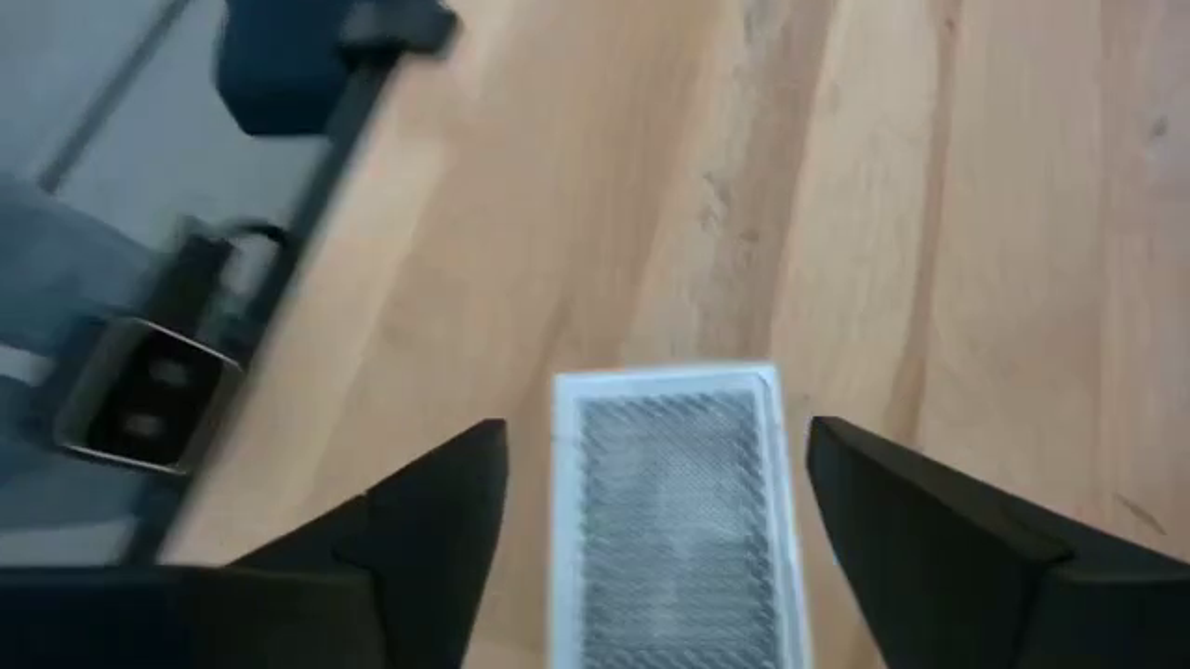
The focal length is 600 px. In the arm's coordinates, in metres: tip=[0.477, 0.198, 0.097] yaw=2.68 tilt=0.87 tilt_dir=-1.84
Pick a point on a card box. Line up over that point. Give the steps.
Card box: pixel (681, 485)
Going straight down, the gripper lands at: (686, 511)
Gap right in the picture ≈ 0.000 m
Gap up in the picture ≈ 0.008 m
Picture right, in the arm's axes = (cos(yaw), sin(yaw)) = (cos(2.68), sin(2.68)) = (-0.895, 0.445)
Picture up, in the arm's axes = (-sin(yaw), cos(yaw)) = (-0.445, -0.895)
Move = gap right * picture right + gap up * picture up = 0.000 * (-0.895, 0.445) + 0.008 * (-0.445, -0.895) = (-0.004, -0.007) m
New position = tip + move = (0.477, 0.198) + (-0.004, -0.007) = (0.473, 0.191) m
Length of the move = sqrt((-0.004)^2 + (-0.007)^2) = 0.008 m
Already lined up (within 0.02 m)? 0.008 < 0.02, so yes
